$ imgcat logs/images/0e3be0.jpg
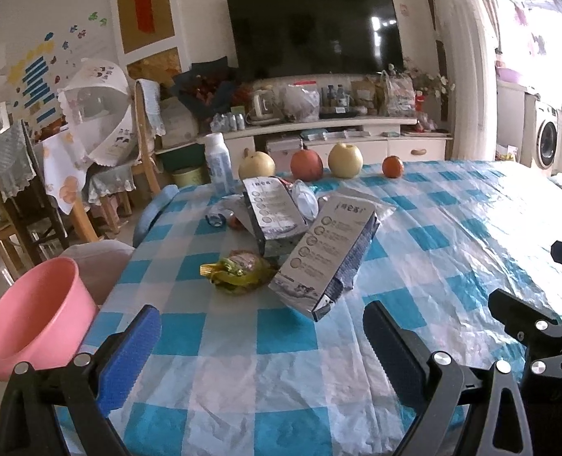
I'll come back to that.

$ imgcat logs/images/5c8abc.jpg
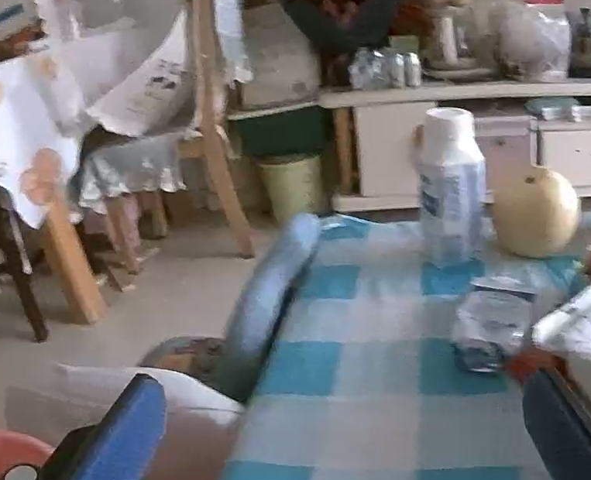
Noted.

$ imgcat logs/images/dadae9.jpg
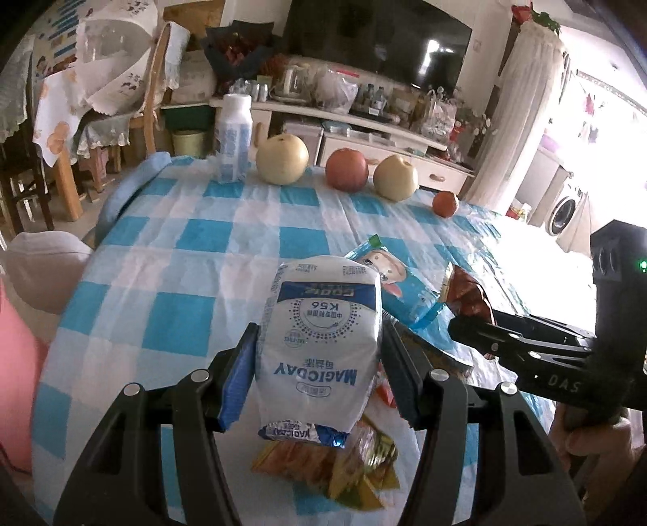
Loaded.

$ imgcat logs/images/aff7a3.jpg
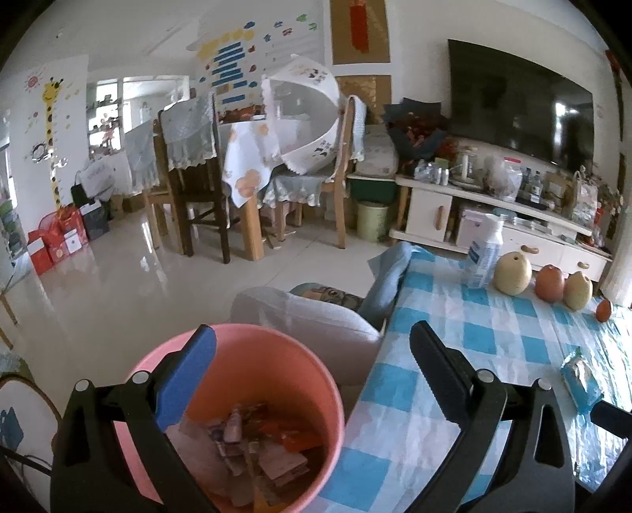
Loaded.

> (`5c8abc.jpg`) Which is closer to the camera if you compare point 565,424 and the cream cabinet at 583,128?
The nearer one is point 565,424.
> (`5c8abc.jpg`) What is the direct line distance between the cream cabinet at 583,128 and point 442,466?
Just about 132.7 centimeters.
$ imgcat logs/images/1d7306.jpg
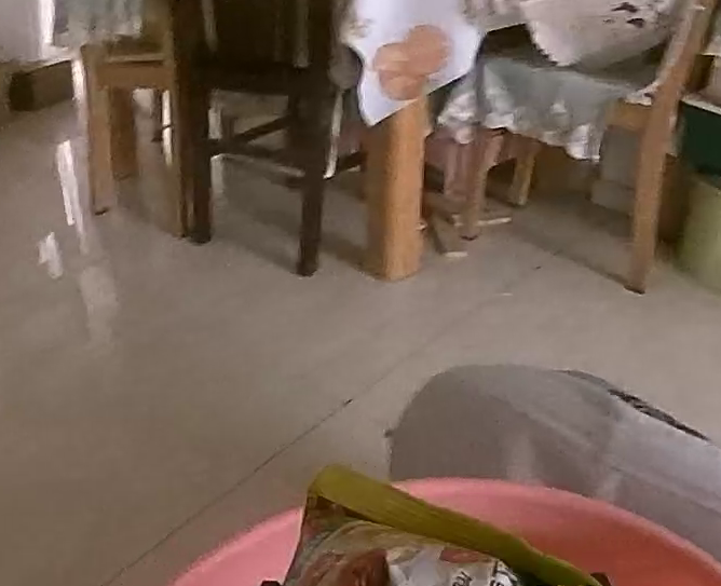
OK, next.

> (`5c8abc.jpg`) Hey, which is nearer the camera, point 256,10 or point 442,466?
Point 442,466 is closer to the camera.
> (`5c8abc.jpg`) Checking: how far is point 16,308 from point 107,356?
Approximately 60.9 centimeters.
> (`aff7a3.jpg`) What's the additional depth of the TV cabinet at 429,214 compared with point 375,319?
The TV cabinet at 429,214 sits 90.9 centimeters further back.
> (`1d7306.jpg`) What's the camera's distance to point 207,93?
That's 136.9 centimeters.
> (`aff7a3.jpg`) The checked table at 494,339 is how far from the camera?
Depth: 26.1 centimeters.
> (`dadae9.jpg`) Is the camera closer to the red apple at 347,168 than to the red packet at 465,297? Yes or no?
no
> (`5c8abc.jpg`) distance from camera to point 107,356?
Depth: 114.5 centimeters.
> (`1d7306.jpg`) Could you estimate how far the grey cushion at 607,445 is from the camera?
The camera is 28.1 centimeters from the grey cushion at 607,445.
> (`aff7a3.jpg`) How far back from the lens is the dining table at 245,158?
Around 108.2 centimeters.
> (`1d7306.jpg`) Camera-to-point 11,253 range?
Roughly 157.1 centimeters from the viewpoint.
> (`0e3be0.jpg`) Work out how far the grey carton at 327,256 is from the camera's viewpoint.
Estimated at 23.7 centimeters.
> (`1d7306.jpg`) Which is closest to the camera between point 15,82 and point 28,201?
Point 28,201, I think.
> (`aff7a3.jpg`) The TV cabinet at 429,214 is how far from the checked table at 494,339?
About 114.5 centimeters.
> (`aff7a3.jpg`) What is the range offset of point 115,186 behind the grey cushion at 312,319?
Around 181.3 centimeters deeper.
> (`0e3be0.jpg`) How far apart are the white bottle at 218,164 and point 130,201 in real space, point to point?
About 163.0 centimeters.
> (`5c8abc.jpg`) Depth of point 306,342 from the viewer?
Roughly 34.7 centimeters from the viewpoint.
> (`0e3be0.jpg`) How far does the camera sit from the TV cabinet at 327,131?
151.1 centimeters or so.
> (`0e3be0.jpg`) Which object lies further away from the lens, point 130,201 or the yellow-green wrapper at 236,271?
Farther: point 130,201
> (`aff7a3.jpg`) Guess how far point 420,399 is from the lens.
20.6 centimeters, roughly.
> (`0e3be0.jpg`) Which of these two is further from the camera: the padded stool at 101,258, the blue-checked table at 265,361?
It would be the padded stool.
